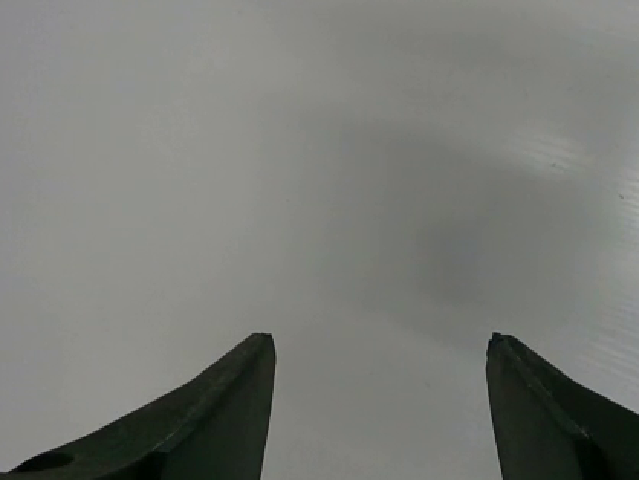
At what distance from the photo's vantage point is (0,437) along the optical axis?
456mm

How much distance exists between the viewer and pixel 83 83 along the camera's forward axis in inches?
14.95

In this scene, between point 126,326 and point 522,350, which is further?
point 126,326

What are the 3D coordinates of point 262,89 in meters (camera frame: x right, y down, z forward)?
(-0.030, -0.081, 0.331)

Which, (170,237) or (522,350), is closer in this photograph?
(522,350)

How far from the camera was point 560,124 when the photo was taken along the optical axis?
0.885 feet

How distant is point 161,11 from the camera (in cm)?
35.0

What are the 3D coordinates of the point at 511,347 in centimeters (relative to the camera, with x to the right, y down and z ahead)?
(4.1, 2.3, 12.5)

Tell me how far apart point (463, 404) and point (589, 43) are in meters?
0.187

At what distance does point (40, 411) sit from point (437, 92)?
34.7cm

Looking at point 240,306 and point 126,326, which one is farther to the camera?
point 126,326

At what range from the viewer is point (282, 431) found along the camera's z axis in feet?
1.169

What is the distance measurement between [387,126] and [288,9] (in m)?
0.081

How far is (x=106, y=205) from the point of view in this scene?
15.19 inches

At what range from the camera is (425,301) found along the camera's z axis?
0.309 m

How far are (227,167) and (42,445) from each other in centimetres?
25.2

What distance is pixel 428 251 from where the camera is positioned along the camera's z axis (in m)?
0.304

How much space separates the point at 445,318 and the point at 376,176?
82 mm

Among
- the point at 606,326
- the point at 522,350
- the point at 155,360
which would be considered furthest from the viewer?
the point at 155,360

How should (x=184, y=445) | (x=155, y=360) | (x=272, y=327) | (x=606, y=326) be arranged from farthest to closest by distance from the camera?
(x=155, y=360), (x=272, y=327), (x=606, y=326), (x=184, y=445)

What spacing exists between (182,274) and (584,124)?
0.785 feet

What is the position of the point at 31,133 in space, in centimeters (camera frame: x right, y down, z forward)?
(-18.0, -6.7, 40.2)

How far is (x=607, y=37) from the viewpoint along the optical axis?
25.7 cm
